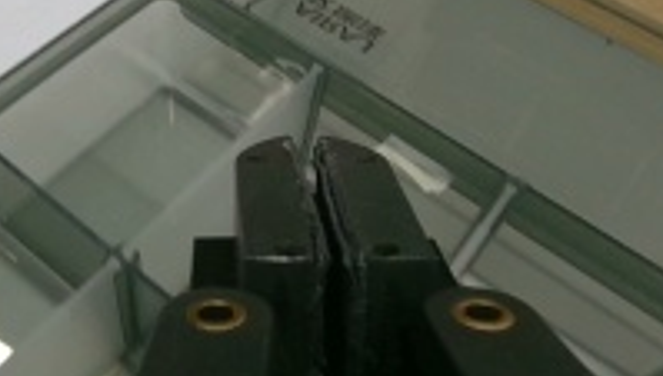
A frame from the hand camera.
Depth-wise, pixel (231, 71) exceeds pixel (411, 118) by 4.8 centimeters.
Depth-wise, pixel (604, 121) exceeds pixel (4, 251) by 5.9 centimeters.
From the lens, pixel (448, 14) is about 23.7 centimeters away.
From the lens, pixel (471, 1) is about 24.3 centimeters away.
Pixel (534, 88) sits 22.6 centimeters from the camera.
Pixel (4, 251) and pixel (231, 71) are 8.1 centimeters apart.
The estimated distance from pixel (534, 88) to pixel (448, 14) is 3.6 centimeters.
